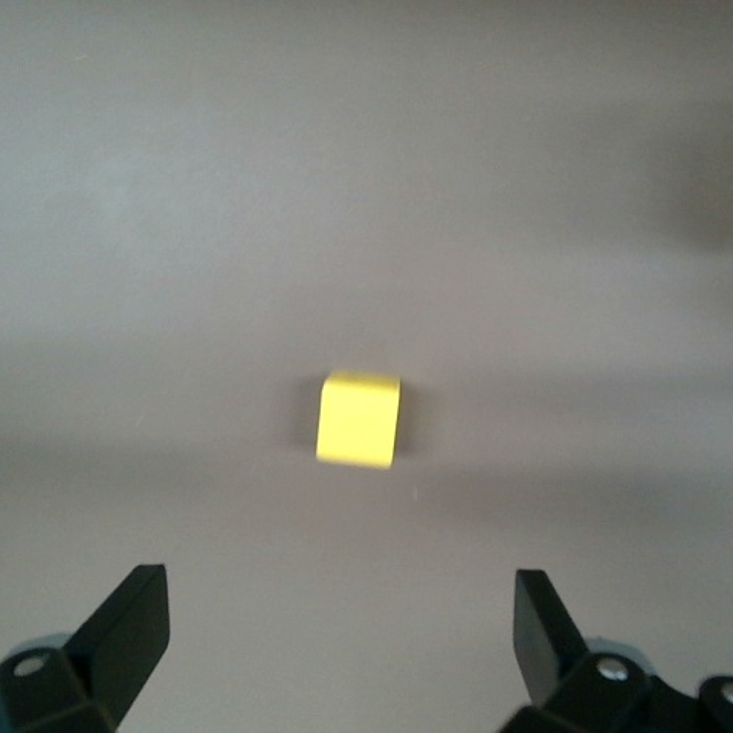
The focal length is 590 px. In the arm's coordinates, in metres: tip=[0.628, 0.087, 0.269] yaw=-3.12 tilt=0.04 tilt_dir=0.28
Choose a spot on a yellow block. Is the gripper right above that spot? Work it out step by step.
Yellow block: at (359, 420)
Spot straight below the gripper: (379, 418)
Error right in the picture ~ -0.013 m
Error up in the picture ~ -0.002 m
Picture right, in the arm's axes = (cos(yaw), sin(yaw)) = (cos(-3.12), sin(-3.12)) = (-1.000, -0.022)
Picture up, in the arm's axes = (-sin(yaw), cos(yaw)) = (0.022, -1.000)
Move = error right * picture right + error up * picture up = -0.013 * (-1.000, -0.022) + (-0.002) * (0.022, -1.000) = (0.013, 0.002) m
New position = tip + move = (0.628, 0.087) + (0.013, 0.002) = (0.641, 0.089) m
Distance to move = sqrt(0.013**2 + 0.002**2) = 0.013 m
Lined up (within 0.02 m)? 0.013 < 0.02, so yes
